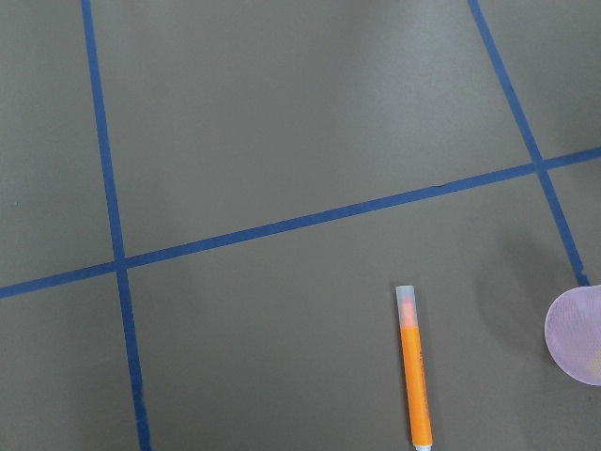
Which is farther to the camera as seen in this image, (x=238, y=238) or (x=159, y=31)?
(x=159, y=31)

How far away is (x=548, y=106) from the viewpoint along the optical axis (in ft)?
1.384

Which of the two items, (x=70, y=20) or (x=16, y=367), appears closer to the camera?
(x=16, y=367)

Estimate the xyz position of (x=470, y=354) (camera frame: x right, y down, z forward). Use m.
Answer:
(0.146, 0.109, 0.374)

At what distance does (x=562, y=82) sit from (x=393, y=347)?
0.307m

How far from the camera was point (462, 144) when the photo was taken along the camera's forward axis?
0.417m

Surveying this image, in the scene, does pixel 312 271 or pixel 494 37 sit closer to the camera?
pixel 312 271

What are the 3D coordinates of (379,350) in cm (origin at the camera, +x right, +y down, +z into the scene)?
(6.9, 10.7, 37.8)

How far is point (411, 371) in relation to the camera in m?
0.362

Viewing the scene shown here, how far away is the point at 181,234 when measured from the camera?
40.9 cm

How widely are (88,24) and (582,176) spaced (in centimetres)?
52.0

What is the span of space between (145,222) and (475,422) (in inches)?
13.43

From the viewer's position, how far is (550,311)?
0.376m

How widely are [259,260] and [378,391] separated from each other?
0.153m

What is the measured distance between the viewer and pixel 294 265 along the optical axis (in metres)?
0.398

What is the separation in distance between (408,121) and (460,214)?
0.339ft

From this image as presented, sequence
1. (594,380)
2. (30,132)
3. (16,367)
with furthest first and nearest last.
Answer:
(30,132)
(16,367)
(594,380)

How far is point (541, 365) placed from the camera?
1.214 ft

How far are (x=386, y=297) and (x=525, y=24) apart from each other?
314 mm

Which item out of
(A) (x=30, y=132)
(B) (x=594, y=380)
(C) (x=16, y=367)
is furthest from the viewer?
(A) (x=30, y=132)

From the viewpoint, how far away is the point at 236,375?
1.242ft

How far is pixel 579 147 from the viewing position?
1.350ft

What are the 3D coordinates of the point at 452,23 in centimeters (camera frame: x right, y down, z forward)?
(15.5, -20.8, 44.6)
